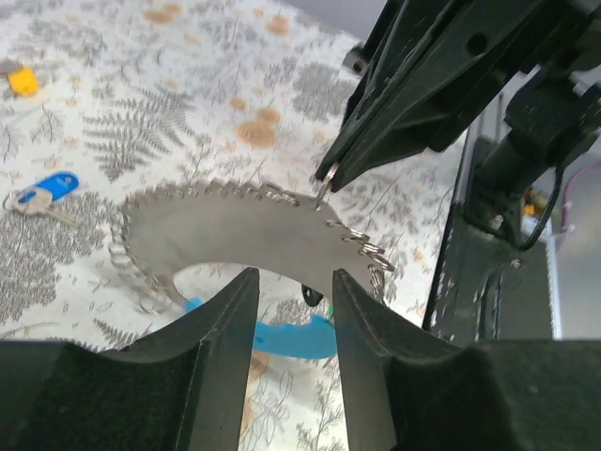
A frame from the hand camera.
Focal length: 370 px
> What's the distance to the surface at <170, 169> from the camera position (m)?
0.343
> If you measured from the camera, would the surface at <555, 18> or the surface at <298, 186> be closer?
surface at <555, 18>
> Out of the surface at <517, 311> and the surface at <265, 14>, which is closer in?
surface at <517, 311>
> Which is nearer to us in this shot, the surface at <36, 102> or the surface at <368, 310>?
surface at <368, 310>
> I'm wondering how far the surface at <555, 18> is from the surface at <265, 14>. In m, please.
0.557
